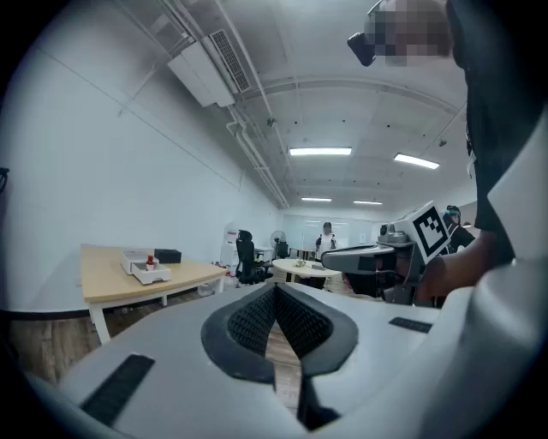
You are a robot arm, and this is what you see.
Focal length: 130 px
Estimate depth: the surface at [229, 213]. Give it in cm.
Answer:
About 265.3 cm.
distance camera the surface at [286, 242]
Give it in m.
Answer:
5.699 m.
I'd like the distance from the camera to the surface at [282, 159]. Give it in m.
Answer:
Looks like 3.922 m.
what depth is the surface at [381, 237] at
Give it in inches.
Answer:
7.3 in.
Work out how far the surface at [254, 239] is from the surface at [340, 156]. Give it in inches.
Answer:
Roughly 139.9 in in a straight line.
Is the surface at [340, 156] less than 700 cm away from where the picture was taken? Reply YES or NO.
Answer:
YES
